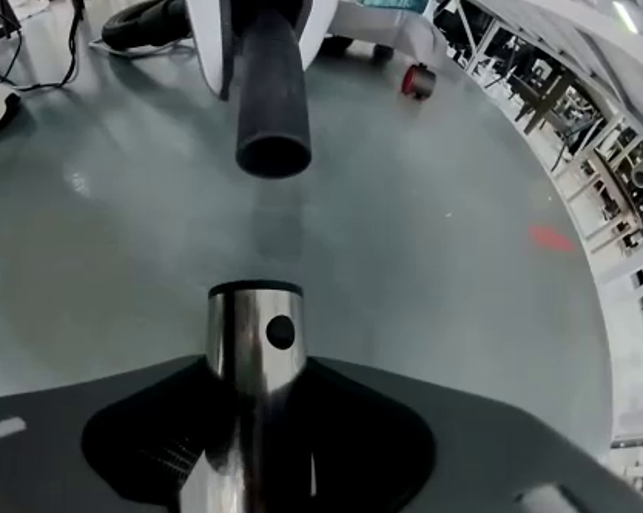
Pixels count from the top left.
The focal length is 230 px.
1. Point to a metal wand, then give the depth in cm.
column 252, row 348, 8 cm
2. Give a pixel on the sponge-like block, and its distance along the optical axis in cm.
I can't answer that: there isn't a sponge-like block in the photo.
